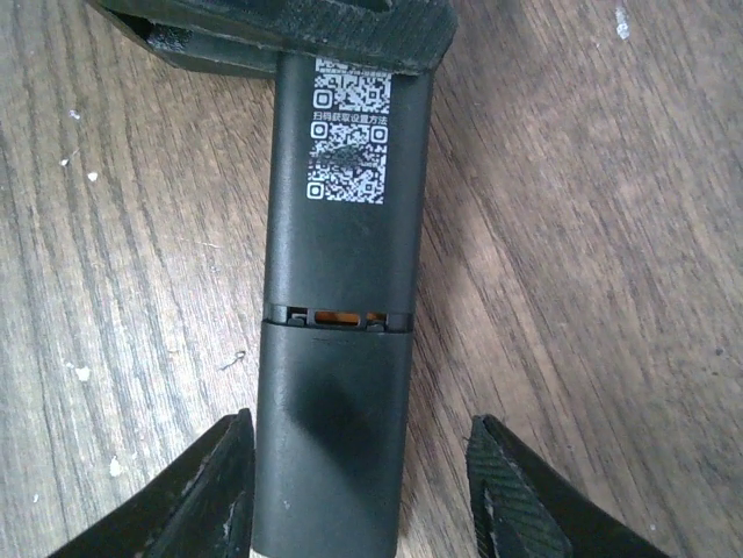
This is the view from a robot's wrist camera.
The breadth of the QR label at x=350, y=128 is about 1.9 centimetres.
